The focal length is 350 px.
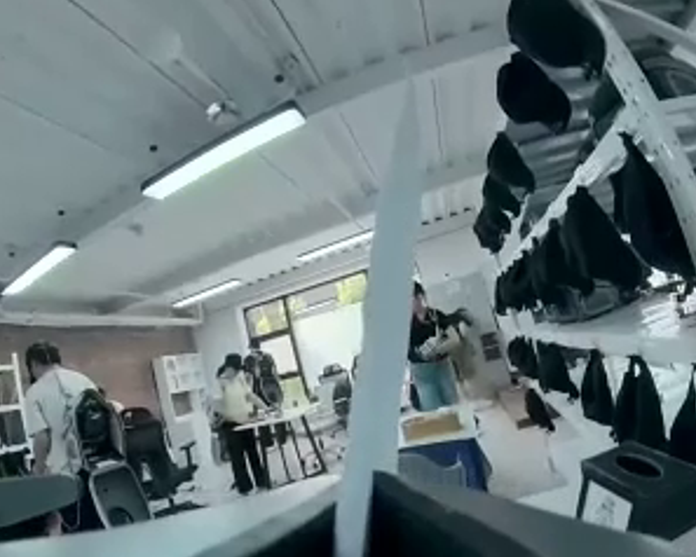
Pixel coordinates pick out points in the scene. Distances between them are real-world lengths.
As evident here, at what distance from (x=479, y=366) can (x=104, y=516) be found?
435.3cm

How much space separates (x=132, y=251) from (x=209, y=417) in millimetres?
2064

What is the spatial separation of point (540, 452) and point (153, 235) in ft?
13.782

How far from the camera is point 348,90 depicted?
83.44 inches

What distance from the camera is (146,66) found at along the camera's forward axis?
164.4 centimetres

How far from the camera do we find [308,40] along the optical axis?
182.1cm

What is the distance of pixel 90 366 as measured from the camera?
13.412 ft

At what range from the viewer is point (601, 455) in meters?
0.526

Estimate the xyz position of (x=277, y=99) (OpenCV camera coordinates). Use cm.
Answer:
(-47.4, -119.7, 221.2)

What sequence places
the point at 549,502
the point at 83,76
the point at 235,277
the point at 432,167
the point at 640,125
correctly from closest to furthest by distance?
the point at 640,125
the point at 549,502
the point at 83,76
the point at 432,167
the point at 235,277

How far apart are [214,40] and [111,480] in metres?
2.348

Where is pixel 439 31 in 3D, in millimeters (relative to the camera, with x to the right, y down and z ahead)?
(549, -1548, 1915)

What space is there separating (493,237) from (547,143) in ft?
2.205

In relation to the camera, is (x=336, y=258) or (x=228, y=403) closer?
(x=228, y=403)

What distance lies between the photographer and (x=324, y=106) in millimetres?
2152

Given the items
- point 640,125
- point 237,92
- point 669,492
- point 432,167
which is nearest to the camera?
point 669,492

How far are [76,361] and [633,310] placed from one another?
5601 mm

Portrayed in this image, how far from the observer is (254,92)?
209.1cm

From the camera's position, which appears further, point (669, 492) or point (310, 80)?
point (310, 80)

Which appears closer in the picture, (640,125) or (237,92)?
(640,125)

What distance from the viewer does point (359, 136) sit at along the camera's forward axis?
9.569 ft

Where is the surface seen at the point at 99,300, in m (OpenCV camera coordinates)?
(-3.490, 0.274, 4.400)

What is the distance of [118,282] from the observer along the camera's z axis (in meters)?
4.291
